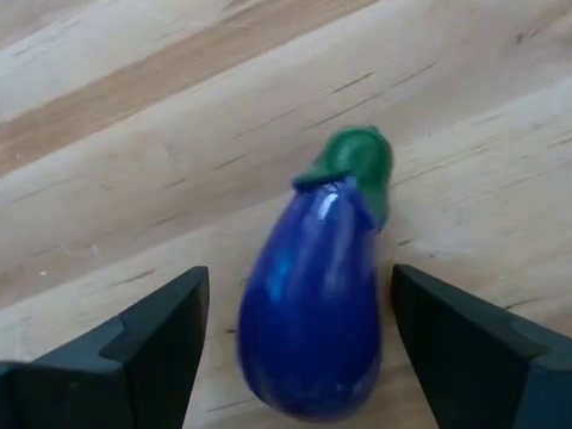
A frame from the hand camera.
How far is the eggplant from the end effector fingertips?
2.3 centimetres

